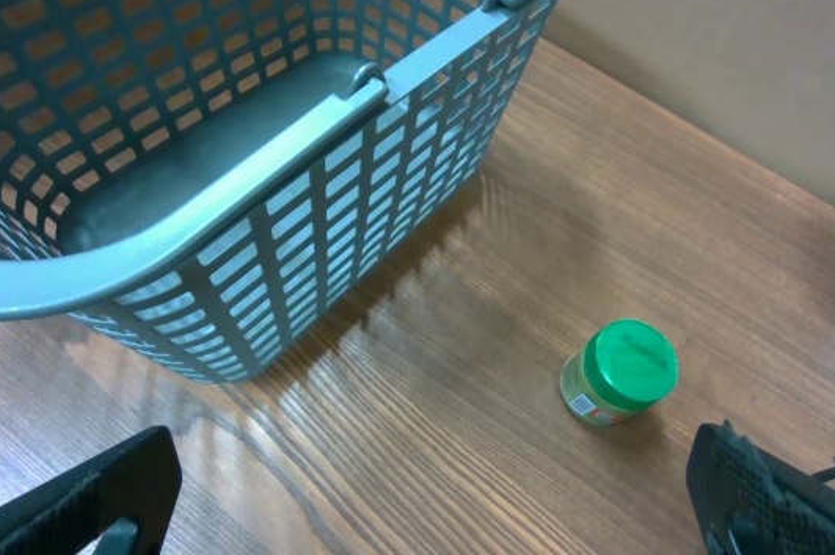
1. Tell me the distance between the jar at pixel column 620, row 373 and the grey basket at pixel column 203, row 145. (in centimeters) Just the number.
44.1
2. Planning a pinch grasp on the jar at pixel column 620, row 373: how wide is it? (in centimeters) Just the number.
6.2
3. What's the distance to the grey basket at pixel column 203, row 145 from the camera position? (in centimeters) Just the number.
50.6
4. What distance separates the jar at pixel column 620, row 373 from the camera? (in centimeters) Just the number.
37.5
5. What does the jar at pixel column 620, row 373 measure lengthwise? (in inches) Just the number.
3.7
